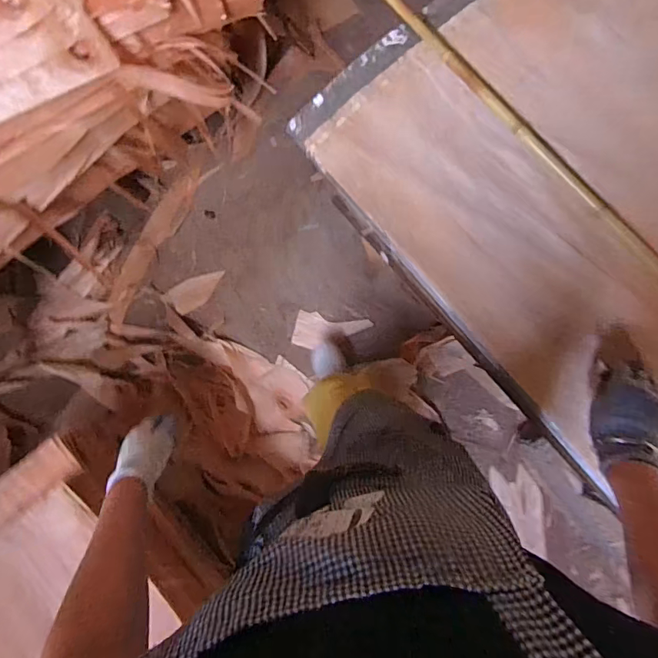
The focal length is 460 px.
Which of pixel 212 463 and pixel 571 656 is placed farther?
pixel 212 463

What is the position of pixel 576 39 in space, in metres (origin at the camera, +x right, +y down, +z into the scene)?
(0.353, -0.414, 0.655)

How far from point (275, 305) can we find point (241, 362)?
0.206 m

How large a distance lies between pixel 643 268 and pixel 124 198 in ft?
4.585

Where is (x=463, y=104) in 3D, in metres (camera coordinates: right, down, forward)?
(0.191, -0.318, 0.651)

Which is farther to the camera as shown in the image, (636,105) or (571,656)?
(636,105)

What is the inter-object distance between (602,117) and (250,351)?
1069 millimetres

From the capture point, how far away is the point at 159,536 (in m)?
0.987

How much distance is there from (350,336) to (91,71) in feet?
2.977

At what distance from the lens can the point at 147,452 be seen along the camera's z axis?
59.7 cm

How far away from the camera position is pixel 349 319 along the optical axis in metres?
1.423

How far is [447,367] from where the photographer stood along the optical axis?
1.381m

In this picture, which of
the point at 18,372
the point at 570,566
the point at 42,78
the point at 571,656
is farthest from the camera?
the point at 18,372

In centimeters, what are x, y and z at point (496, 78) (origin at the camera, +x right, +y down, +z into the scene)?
(24.2, -36.2, 66.4)

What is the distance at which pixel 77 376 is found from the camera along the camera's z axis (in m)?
1.428

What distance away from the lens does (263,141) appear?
4.748 ft

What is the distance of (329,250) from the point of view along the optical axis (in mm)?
1461

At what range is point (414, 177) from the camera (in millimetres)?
670

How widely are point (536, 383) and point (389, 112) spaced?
44.1cm

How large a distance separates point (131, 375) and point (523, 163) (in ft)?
4.038

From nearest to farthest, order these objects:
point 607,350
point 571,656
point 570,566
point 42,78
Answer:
1. point 571,656
2. point 607,350
3. point 42,78
4. point 570,566

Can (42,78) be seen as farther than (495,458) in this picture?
No

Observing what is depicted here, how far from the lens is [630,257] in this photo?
0.614m
